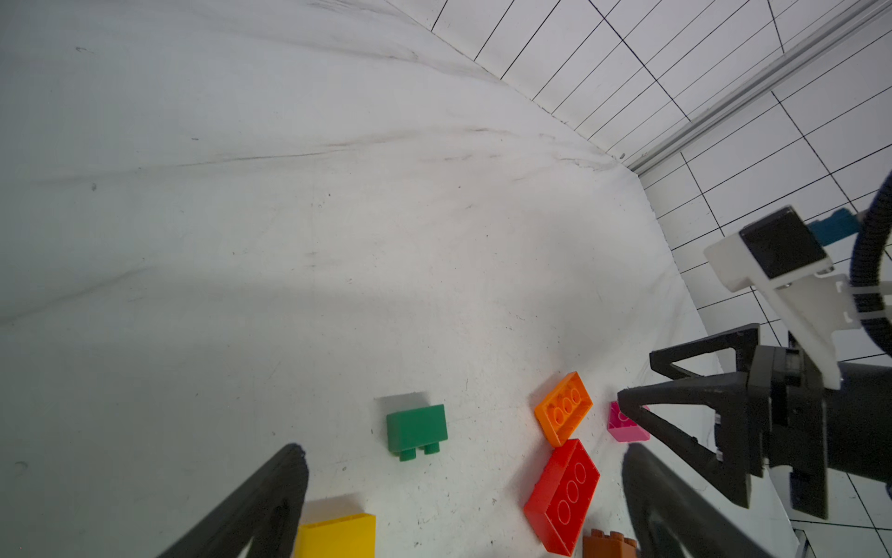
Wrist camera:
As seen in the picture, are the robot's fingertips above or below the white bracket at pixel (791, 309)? Below
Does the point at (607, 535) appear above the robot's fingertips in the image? Nope
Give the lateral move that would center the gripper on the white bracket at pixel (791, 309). 18.4 centimeters to the right
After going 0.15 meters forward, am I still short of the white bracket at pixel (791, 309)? Nope
